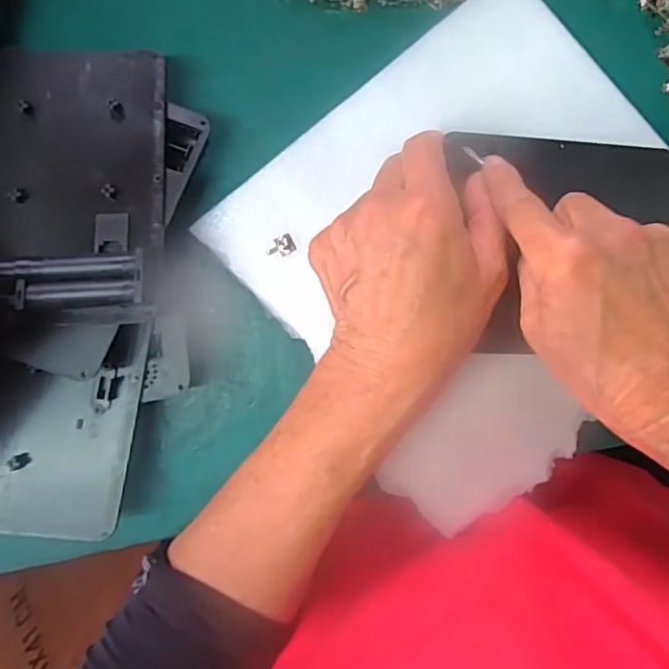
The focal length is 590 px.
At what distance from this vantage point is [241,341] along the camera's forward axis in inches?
12.66

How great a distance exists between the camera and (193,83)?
0.996 ft

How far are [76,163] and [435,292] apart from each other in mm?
180

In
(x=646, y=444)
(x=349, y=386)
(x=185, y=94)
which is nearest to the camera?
(x=646, y=444)

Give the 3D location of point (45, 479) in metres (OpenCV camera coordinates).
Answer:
(-0.132, 0.063, 0.310)

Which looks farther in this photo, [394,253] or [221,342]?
[221,342]

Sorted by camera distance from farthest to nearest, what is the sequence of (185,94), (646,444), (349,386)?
(185,94) → (349,386) → (646,444)

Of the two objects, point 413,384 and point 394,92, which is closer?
point 413,384

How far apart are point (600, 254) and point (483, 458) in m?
0.14

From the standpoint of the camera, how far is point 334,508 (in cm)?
27.3

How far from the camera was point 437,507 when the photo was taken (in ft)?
1.06

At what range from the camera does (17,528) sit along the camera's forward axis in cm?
30.7

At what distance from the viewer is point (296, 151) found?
0.991 feet

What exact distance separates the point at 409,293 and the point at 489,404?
105 millimetres

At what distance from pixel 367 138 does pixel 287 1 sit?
8.9 centimetres

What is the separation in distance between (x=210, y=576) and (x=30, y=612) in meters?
0.34

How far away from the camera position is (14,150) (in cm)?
28.4

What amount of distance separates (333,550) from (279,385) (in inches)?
3.45

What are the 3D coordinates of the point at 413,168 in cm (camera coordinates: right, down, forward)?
(3.7, -7.6, 25.6)

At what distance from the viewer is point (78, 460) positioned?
1.007ft

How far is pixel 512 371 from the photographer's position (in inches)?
12.67

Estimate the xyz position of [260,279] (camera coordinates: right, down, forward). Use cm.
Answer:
(-3.6, -3.1, 31.1)

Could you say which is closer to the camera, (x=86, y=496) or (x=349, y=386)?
(x=349, y=386)
